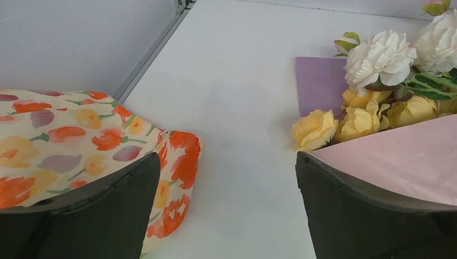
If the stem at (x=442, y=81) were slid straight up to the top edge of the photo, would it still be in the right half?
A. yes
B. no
A.

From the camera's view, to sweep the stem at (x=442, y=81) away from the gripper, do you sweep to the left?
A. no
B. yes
A.

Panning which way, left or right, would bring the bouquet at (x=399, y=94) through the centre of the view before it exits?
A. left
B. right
B.

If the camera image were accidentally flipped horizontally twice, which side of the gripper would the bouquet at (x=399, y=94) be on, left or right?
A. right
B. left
A.

